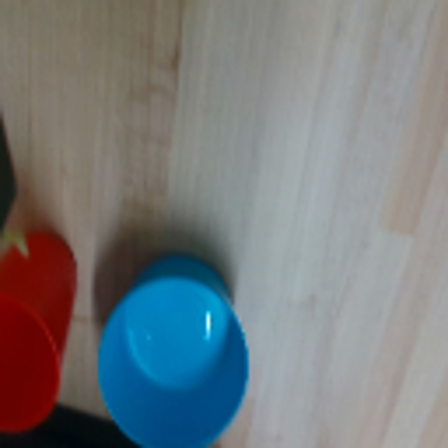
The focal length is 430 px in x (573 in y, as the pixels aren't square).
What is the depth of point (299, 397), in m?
0.397
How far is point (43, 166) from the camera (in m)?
0.338
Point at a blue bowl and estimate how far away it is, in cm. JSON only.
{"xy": [173, 362], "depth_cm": 38.6}
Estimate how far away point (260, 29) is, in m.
0.304
